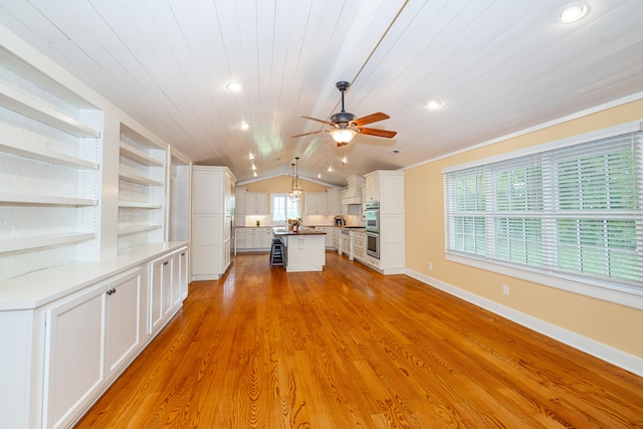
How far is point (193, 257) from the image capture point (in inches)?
201

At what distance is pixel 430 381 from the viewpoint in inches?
81.6

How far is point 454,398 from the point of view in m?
1.88

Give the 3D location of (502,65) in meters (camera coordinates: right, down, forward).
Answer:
(1.47, -1.20, 2.16)

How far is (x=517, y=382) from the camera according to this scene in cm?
205

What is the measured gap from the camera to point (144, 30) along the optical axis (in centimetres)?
169

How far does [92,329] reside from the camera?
1673 millimetres

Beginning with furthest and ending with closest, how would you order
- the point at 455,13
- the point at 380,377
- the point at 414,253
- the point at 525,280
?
the point at 414,253 → the point at 525,280 → the point at 380,377 → the point at 455,13

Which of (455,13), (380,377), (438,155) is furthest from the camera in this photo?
(438,155)

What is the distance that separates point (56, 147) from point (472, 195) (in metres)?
4.75

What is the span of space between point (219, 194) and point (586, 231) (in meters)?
5.32

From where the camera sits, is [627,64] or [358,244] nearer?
[627,64]

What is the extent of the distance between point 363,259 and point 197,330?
451cm

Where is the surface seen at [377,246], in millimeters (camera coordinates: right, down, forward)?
(1217, 702, 5832)

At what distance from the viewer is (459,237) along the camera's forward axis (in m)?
4.36

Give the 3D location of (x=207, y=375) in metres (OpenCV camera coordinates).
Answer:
(-0.91, 1.28, 2.13)

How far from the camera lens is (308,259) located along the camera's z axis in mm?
6090

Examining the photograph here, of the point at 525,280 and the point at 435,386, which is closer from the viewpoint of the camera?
the point at 435,386

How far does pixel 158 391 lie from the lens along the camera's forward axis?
6.35ft

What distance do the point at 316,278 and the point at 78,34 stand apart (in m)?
4.66

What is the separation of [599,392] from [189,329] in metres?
3.66

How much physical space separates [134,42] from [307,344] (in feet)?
9.23

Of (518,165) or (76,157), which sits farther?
(518,165)
